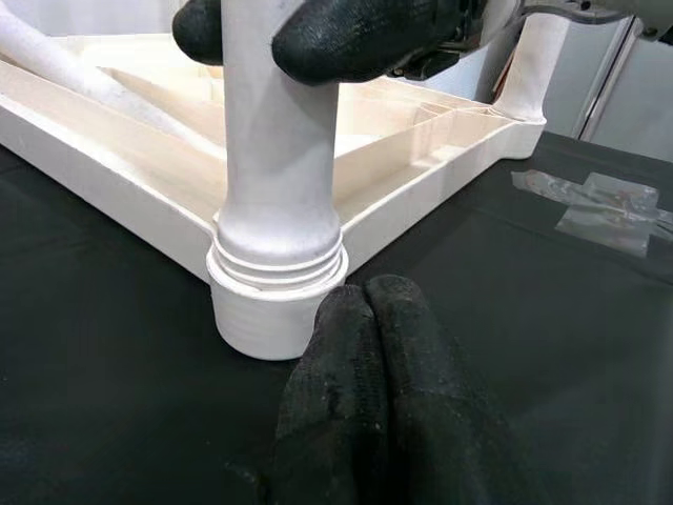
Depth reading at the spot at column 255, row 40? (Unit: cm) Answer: About 9.8 centimetres.
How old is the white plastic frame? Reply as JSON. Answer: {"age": null, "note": "can't tell from the photo"}
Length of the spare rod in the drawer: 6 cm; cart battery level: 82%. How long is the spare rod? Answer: 6 cm
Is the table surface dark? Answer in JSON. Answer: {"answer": "yes"}
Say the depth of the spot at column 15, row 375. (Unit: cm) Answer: About 14.5 centimetres.
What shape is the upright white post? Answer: It is a cylinder.
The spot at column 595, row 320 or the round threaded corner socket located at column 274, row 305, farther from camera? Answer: The spot at column 595, row 320.
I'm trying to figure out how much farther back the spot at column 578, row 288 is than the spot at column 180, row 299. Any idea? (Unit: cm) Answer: About 6.3 centimetres.
